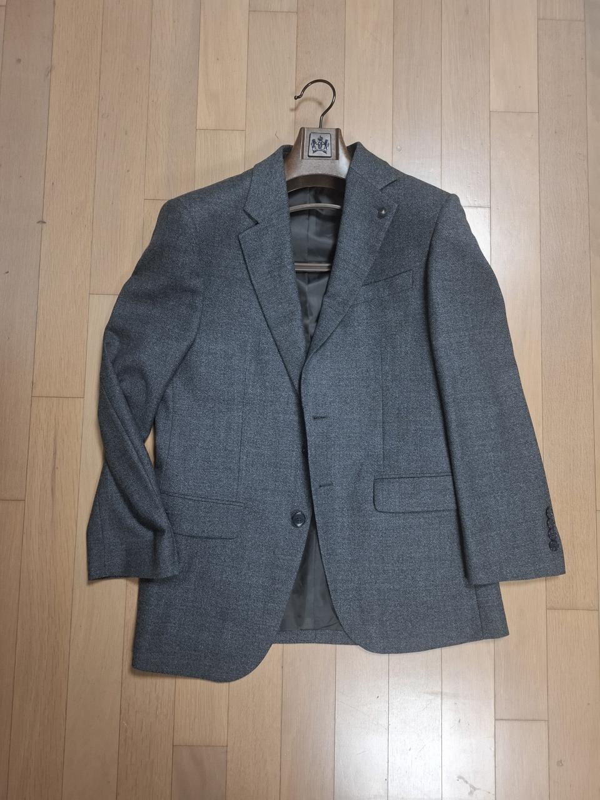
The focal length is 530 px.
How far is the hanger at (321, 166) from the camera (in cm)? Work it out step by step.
Edge pixels: (329, 81), (300, 274)
True size ~ 28.1 cm
Apparent size = sqrt((329 - 300)**2 + (274 - 81)**2) = 195 px
Depth = focal length * true size / apparent size = 530 * 28.1 / 195 = 76.4 cm
